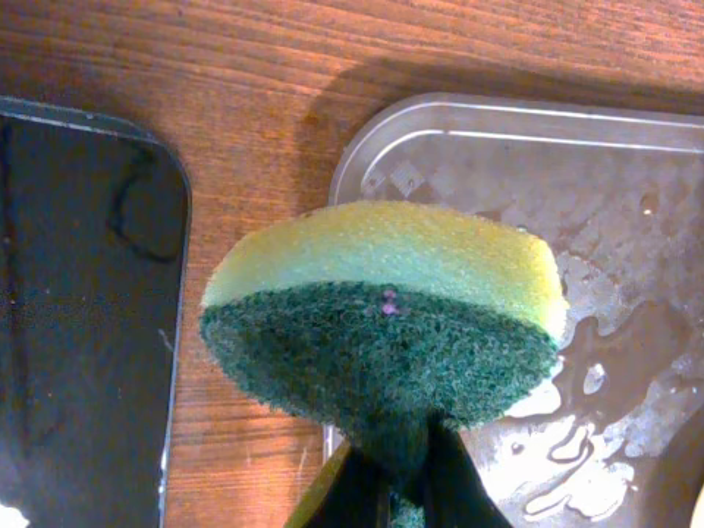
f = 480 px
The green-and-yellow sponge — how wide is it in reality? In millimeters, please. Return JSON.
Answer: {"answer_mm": 51}
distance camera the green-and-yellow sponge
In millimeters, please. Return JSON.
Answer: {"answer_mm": 67}
